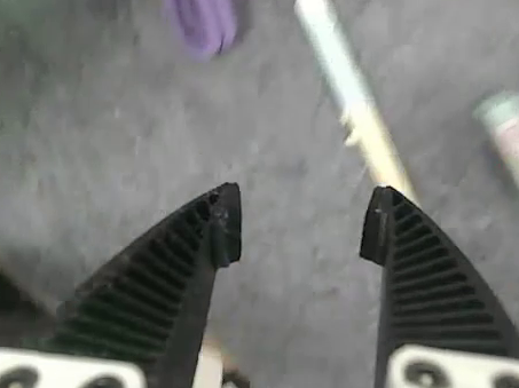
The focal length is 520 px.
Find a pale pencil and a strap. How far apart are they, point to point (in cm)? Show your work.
Pale pencil: pixel (350, 88), depth ≈ 24.5 cm
Strap: pixel (196, 4), depth ≈ 23.5 cm
Gap across the image ≈ 8.1 cm
Depth gap = 24.5 − 23.5 = 1.0 cm
Total distance = √(gap across the image² + depth gap²) = √(8.1² + 1.0²) = 8.2 cm
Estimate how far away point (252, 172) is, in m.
0.252
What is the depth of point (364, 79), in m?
0.245
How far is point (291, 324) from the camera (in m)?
0.272
